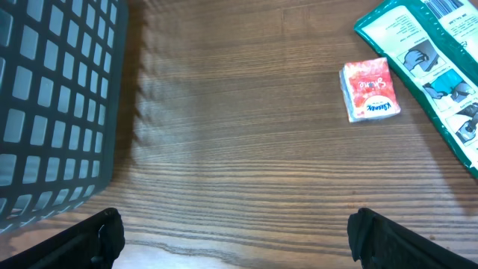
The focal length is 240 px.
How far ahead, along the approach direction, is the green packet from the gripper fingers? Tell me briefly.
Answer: I'd say 26.2 cm.
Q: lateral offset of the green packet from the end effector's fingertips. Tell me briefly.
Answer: It's 23.1 cm right.
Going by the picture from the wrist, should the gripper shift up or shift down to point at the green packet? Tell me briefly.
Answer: In the picture, up.
